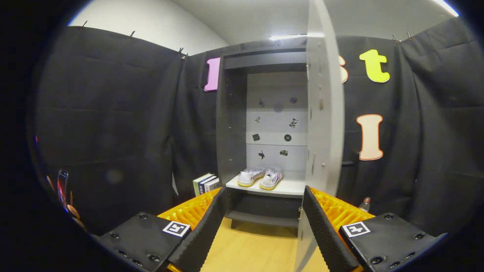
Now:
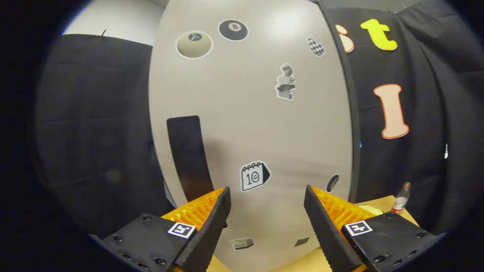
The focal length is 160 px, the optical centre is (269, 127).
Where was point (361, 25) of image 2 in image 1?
[360, 56]
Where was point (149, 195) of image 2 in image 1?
[159, 180]
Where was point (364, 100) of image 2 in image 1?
[349, 125]
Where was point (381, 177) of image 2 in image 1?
[353, 192]
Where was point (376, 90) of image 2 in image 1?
[358, 119]
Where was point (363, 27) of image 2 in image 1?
[361, 59]
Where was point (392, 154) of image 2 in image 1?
[366, 173]
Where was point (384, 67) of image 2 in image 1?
[372, 98]
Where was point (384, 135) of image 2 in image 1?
[360, 157]
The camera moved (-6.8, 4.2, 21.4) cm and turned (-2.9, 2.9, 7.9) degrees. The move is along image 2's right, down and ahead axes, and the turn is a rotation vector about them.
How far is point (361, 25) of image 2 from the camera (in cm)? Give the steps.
Match in image 1: (360, 56)
Lens distortion: too large to triangulate
Depth by eye ≈ 66.5 cm
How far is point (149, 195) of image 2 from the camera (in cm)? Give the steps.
Match in image 1: (159, 180)
Lens distortion: too large to triangulate
Depth by eye ≈ 64.6 cm
